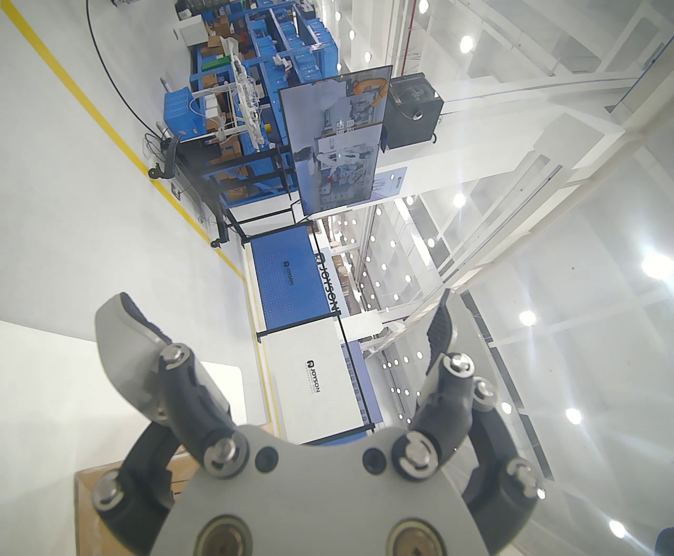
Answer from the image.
Who is nearer to the camera, pixel (459,196) or pixel (393,218)? Answer in JSON.
Answer: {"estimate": "pixel (459,196)"}
camera to pixel (206,280) distance pls
Use m. Answer in JSON.
Answer: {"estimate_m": 2.25}
From where this photo was taken, how far away is pixel (284,6) (m)? Answer in JSON.
Answer: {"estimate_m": 3.24}
Report the depth value at pixel (259,123). Use m. Answer in JSON.
Answer: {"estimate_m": 2.44}
How far away does pixel (273,186) sit from the point where this was shot (m)? Answer in JSON.
Answer: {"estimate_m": 2.94}
Depth of pixel (138,238) from the viewer (m)? Answer in JSON.
Answer: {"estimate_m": 1.46}
Find the real distance, not the image one, between pixel (259,123) and pixel (273,186). Use m. Answer in JSON.
Answer: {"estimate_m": 0.67}
